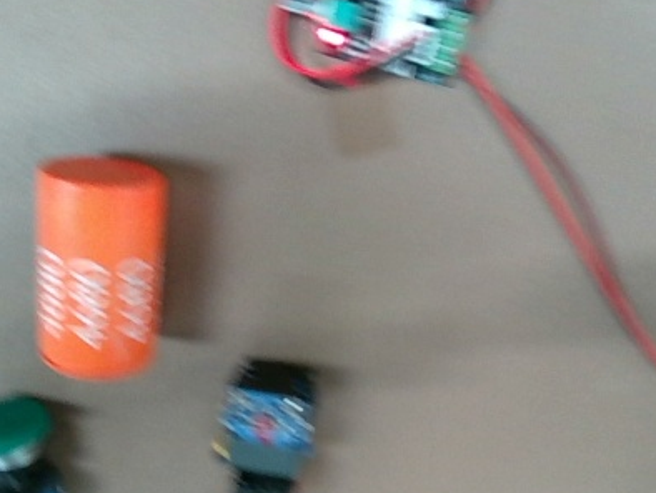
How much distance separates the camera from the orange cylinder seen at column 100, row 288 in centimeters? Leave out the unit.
24.4
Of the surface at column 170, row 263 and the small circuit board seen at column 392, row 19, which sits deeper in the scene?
surface at column 170, row 263
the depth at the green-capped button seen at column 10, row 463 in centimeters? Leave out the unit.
29.4
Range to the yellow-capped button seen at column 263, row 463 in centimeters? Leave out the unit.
27.0
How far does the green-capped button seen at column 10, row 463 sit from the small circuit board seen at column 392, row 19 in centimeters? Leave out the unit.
25.7
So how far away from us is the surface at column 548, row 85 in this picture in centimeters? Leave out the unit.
23.6
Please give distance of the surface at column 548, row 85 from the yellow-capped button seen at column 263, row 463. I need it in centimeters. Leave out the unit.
18.8
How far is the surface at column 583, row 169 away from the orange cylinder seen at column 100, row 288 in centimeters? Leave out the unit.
18.7
